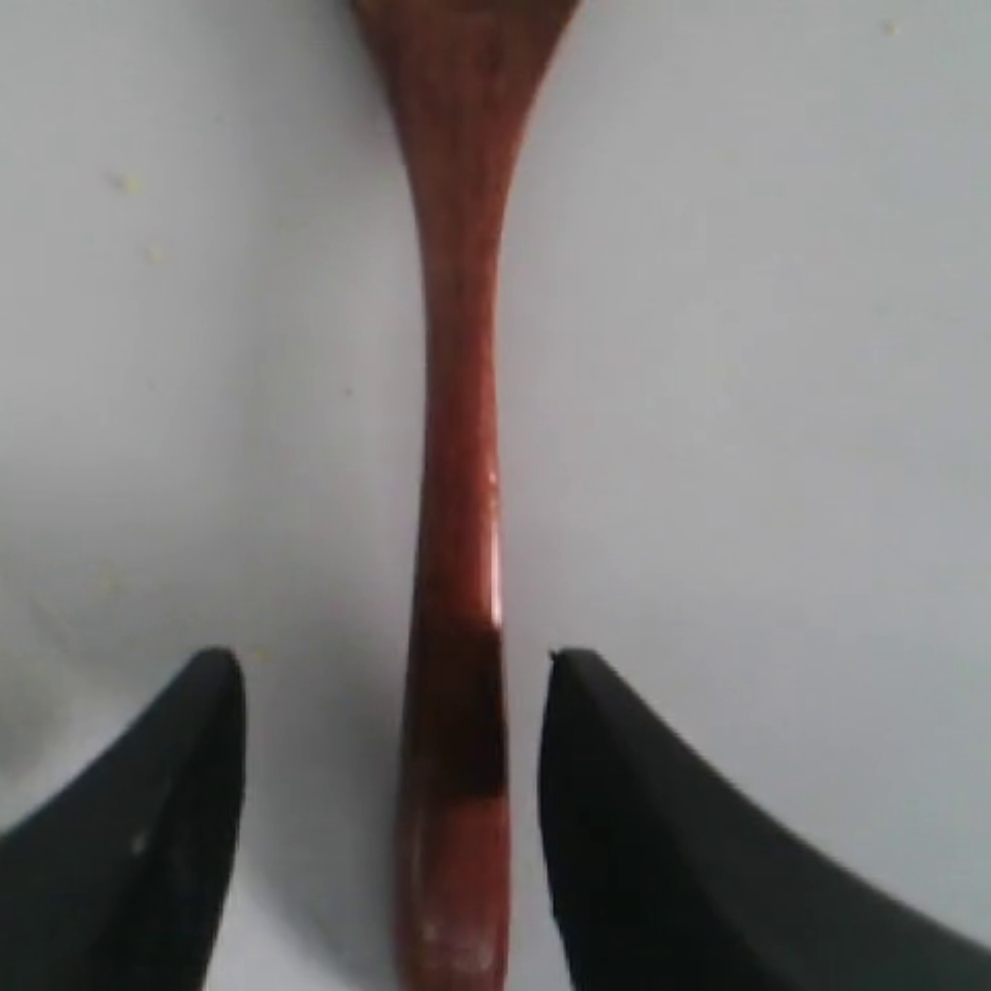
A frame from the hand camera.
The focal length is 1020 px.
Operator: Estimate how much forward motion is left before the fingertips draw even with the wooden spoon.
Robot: around 0.026 m
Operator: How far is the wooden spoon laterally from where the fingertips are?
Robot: right 0.007 m
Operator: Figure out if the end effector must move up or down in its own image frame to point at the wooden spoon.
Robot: up
